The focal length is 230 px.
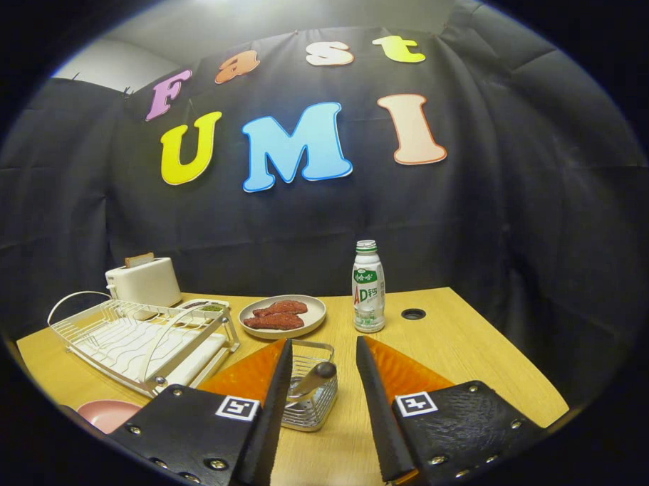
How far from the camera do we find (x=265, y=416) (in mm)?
60

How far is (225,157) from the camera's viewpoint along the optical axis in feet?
2.302

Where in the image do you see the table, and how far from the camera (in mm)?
(468, 354), 274 mm

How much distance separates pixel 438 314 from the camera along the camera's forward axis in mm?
438

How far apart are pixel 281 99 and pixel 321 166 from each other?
0.349m

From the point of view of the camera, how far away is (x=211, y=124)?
0.701 metres

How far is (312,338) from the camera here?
417mm

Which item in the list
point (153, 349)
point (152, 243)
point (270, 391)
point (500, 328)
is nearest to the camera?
point (270, 391)

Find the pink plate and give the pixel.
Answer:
(107, 415)

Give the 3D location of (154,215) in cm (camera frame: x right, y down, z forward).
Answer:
(-67.8, -12.9, 74.6)

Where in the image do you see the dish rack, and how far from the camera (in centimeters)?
[142, 339], 35.2 centimeters

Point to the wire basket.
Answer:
(310, 403)

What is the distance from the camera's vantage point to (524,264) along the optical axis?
0.497 metres

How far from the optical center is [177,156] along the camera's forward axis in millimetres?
726

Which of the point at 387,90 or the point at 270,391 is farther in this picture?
the point at 387,90

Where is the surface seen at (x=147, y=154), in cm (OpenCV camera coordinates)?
(-78.8, -46.1, 74.6)

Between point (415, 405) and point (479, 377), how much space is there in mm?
271

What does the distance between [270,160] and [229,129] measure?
244 millimetres

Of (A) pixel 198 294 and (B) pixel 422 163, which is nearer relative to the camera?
(B) pixel 422 163

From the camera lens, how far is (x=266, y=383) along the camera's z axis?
84 millimetres

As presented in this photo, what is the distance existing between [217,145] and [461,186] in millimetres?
822
